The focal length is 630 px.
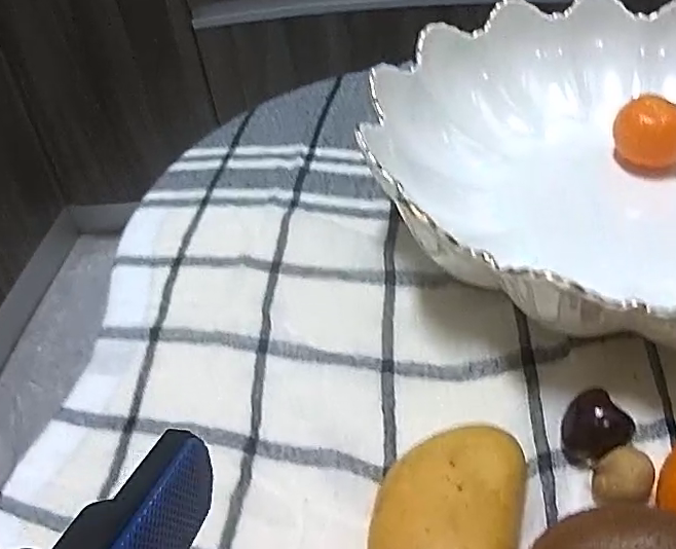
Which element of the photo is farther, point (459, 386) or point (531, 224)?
point (531, 224)

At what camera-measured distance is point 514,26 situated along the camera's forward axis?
37.6cm

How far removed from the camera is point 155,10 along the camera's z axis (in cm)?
85.7

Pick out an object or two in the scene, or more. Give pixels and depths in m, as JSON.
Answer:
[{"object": "white scalloped bowl", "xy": [462, 77], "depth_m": 0.367}]

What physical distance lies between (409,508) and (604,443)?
0.078 meters

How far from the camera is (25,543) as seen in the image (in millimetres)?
234

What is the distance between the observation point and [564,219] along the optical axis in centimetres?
31.5

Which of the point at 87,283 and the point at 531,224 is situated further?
the point at 87,283

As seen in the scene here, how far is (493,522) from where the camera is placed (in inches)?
7.15

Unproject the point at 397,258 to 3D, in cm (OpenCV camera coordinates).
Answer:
(3.0, -0.8, 32.2)

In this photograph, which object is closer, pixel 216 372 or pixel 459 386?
pixel 459 386

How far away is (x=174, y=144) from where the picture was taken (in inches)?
40.52

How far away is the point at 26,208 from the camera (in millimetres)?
1052

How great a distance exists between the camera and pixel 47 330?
3.482ft

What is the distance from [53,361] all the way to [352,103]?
79.6cm

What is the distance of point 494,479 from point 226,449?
0.378 feet

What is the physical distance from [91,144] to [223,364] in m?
0.896

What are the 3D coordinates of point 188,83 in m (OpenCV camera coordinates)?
(-0.241, -0.293, 0.942)
